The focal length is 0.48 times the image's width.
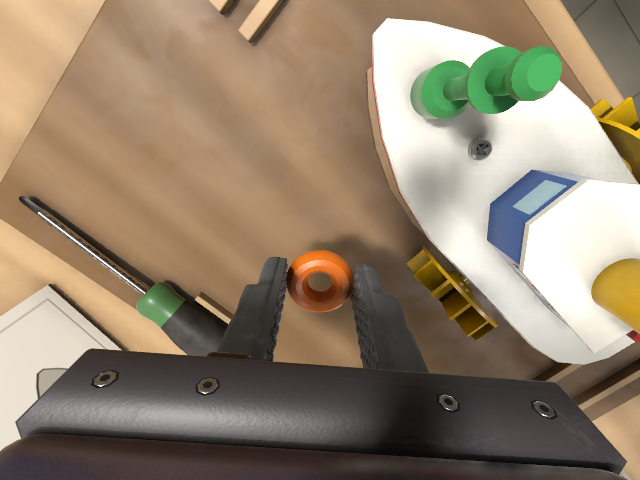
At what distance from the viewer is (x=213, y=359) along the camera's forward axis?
7.3 centimetres

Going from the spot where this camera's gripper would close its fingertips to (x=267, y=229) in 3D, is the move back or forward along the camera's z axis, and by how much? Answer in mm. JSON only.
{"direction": "forward", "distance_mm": 66}

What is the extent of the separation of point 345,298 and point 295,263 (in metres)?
0.031

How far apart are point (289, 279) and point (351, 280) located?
30 mm

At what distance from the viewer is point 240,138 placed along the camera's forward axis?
0.206 meters

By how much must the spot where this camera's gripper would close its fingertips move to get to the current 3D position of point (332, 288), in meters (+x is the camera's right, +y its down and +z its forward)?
(0.006, 0.005, -0.005)

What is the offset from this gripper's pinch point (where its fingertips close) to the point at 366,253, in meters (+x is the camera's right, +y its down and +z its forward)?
(0.034, -0.009, 0.072)

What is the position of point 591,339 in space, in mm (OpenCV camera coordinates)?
(132, 48, 154)

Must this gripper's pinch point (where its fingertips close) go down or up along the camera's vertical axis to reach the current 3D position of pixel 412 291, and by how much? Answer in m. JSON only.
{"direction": "down", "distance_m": 0.021}

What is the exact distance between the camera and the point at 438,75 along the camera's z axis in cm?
12.5

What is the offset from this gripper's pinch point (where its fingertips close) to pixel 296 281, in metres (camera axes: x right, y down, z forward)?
(-0.011, 0.001, -0.009)

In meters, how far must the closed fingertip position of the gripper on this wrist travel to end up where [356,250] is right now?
0.077

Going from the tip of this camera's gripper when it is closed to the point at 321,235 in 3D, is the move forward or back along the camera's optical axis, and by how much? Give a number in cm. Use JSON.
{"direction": "forward", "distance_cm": 6.7}

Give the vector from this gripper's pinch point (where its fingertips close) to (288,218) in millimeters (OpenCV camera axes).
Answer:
(-22, -35, 63)

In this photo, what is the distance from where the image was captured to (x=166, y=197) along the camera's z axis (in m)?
0.220

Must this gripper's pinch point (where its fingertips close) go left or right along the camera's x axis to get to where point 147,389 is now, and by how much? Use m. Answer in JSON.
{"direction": "left", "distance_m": 0.034}

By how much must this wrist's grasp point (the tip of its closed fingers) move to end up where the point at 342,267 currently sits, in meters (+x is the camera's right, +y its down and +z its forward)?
(0.011, -0.006, -0.010)

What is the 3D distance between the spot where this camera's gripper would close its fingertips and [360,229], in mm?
77

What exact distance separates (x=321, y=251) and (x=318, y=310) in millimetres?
31

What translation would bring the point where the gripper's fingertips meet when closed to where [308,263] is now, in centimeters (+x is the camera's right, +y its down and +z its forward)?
(-0.5, -0.8, -1.2)
